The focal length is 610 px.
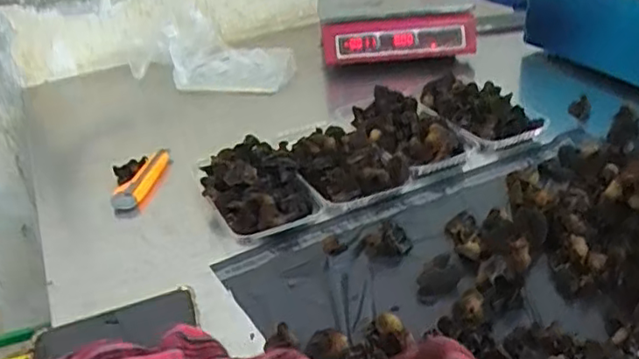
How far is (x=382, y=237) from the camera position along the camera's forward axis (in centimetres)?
71.2

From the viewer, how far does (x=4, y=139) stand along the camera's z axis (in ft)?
4.64

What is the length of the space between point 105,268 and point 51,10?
1010 millimetres

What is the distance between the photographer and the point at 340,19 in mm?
1183

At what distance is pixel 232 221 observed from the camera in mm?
787

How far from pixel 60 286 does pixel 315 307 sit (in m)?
0.32

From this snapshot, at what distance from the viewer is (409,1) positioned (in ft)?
4.14

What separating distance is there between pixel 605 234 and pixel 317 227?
1.090ft

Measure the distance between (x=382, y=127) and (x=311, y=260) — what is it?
285 mm

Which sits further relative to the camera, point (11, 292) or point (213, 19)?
point (11, 292)

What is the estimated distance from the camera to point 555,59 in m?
1.23

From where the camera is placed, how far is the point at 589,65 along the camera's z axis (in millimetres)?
1187

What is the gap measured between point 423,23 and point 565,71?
0.932ft

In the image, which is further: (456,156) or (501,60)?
(501,60)

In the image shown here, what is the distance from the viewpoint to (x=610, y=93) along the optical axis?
1.02 m

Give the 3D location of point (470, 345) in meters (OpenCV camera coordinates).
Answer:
(0.140, 0.154, 0.568)

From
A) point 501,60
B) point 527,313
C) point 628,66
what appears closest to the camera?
point 527,313

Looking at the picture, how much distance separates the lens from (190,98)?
123.5 centimetres

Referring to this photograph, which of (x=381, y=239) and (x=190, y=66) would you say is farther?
(x=190, y=66)

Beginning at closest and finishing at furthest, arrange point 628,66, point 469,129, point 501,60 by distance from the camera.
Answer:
1. point 469,129
2. point 628,66
3. point 501,60

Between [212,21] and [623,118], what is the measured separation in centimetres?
86.2

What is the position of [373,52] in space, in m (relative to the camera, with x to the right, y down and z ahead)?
(0.105, -0.248, 1.195)

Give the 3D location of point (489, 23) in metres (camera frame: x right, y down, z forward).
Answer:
(0.393, -0.360, 1.415)
